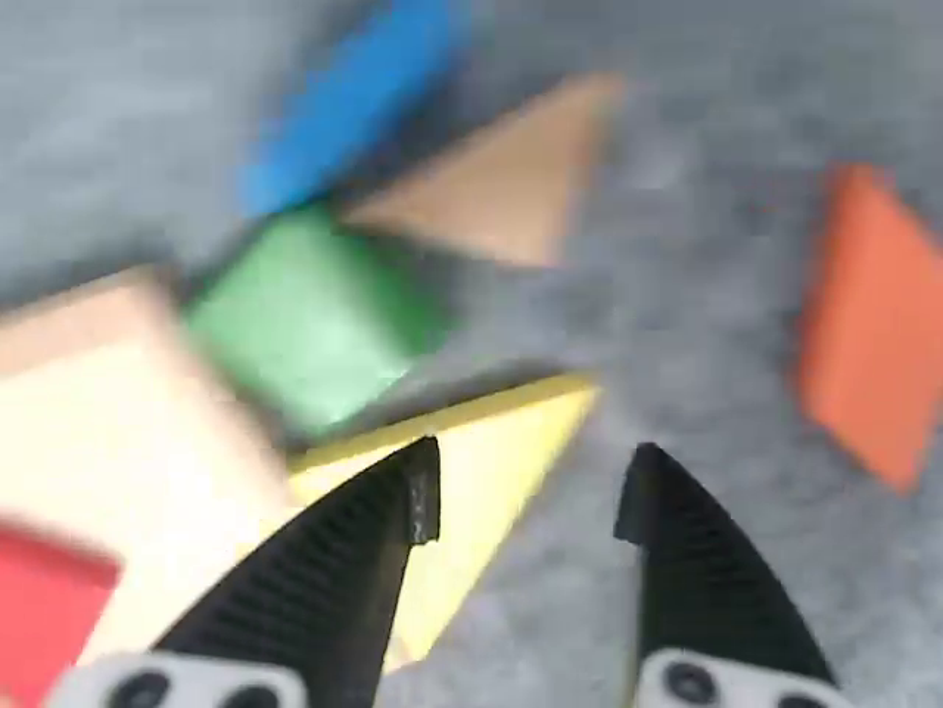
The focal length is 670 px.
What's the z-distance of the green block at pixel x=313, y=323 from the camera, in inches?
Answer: Close to 5.0 in.
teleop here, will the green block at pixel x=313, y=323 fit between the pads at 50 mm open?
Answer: Yes
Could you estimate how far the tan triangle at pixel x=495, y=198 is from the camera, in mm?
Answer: The tan triangle at pixel x=495, y=198 sits about 114 mm away.
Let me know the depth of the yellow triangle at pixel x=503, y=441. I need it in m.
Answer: I'd estimate 0.143 m.
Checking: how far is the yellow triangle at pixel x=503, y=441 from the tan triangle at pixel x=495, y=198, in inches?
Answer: Close to 2.1 in.
